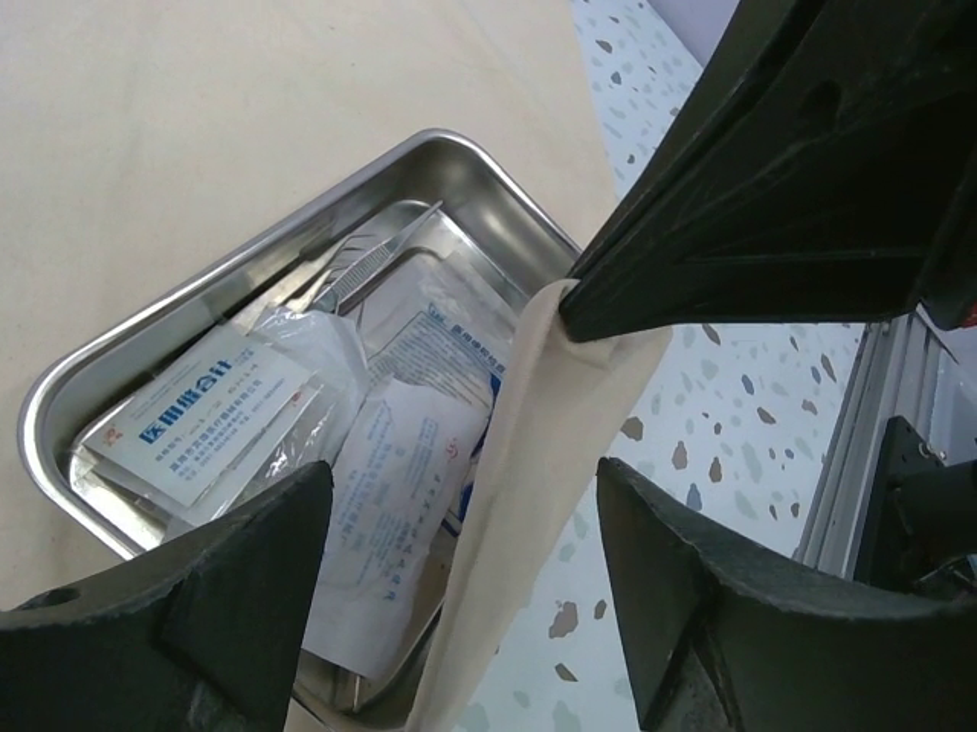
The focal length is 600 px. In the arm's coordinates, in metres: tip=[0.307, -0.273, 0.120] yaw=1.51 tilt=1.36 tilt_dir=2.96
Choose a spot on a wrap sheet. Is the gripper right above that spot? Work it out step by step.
Wrap sheet: at (525, 443)
Spot straight below the gripper: (359, 535)
Gap right in the image ≈ 0.018 m
Gap up in the image ≈ 0.010 m
Image right, in the arm's axes = (cos(yaw), sin(yaw)) = (cos(1.51), sin(1.51)) = (0.061, 0.998)
Image up, in the arm's axes = (-sin(yaw), cos(yaw)) = (-0.998, 0.061)
Move = gap right · image right + gap up · image up = 0.018 · (0.061, 0.998) + 0.010 · (-0.998, 0.061) = (-0.009, 0.019) m
Target = tip + move = (0.307, -0.273) + (-0.009, 0.019) = (0.298, -0.254) m
Length of the move = √((-0.009)² + 0.019²) = 0.021 m
Lined up (within 0.02 m)? 0.021 ≥ 0.02, so no
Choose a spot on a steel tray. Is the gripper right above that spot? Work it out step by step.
Steel tray: at (473, 159)
Spot straight below the gripper: (359, 535)
Gap right in the image ≈ 0.034 m
Gap up in the image ≈ 0.192 m
Image right, in the arm's axes = (cos(yaw), sin(yaw)) = (cos(1.51), sin(1.51)) = (0.061, 0.998)
Image up, in the arm's axes = (-sin(yaw), cos(yaw)) = (-0.998, 0.061)
Move = gap right · image right + gap up · image up = 0.034 · (0.061, 0.998) + 0.192 · (-0.998, 0.061) = (-0.190, 0.046) m
Target = tip + move = (0.307, -0.273) + (-0.190, 0.046) = (0.117, -0.227) m
Length of the move = √((-0.190)² + 0.046²) = 0.195 m
Lined up (within 0.02 m)? 0.195 ≥ 0.02, so no
